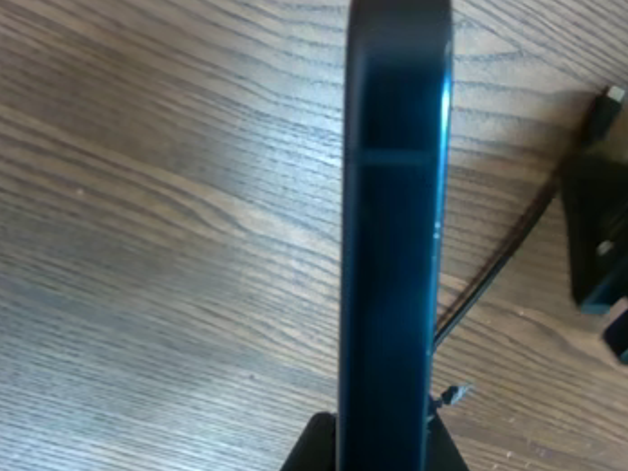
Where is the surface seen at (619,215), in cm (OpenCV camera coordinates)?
(13.0, -0.8, 24.0)

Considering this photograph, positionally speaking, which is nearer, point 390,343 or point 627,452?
point 390,343

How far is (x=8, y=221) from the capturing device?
10.29 inches

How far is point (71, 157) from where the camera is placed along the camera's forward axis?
260 millimetres

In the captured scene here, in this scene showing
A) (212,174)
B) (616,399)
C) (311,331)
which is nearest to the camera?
(212,174)

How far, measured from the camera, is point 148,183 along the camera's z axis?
268mm

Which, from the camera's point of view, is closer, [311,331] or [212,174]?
[212,174]

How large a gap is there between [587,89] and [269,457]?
0.835 feet

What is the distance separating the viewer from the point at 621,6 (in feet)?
0.953

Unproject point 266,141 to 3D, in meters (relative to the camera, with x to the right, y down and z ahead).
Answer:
(-0.022, -0.043, 0.274)

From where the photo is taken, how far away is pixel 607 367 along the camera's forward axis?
337 millimetres

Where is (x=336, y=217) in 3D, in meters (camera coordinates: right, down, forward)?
(0.012, -0.009, 0.288)

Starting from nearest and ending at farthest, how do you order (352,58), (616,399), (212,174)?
(352,58) < (212,174) < (616,399)

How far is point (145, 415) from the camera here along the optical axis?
292 millimetres

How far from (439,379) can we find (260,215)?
0.440 ft

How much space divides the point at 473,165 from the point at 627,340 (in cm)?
11.7

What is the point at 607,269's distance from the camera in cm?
22.7

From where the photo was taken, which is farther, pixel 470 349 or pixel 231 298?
pixel 470 349

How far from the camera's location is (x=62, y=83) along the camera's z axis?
25.4cm

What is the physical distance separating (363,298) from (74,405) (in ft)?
0.865

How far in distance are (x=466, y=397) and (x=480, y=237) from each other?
0.092 m

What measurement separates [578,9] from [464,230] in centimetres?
12.5

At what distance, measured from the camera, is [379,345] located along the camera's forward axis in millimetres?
61
